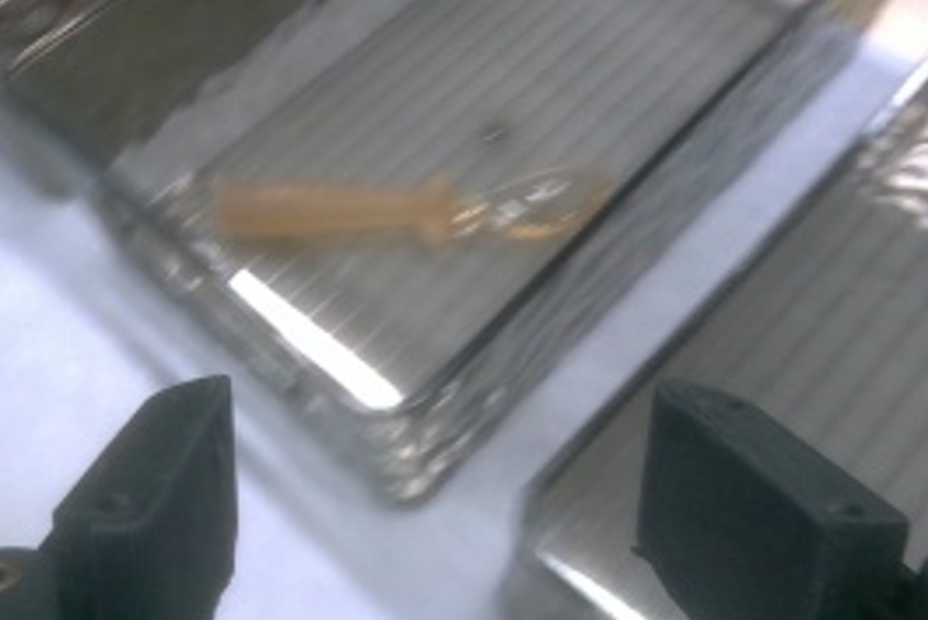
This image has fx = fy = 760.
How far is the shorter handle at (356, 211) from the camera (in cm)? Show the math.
Real size ≈ 8.3 cm
Edge pixels: (215, 211), (456, 211)
Size in the image = 456 − 215 = 241 px
Distance from the camera = focal length × real size / size in the image = 760 × 8.3 / 241 = 26.2 cm
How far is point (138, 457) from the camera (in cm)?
8.1
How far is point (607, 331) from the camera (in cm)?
24.3
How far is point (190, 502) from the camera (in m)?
0.081
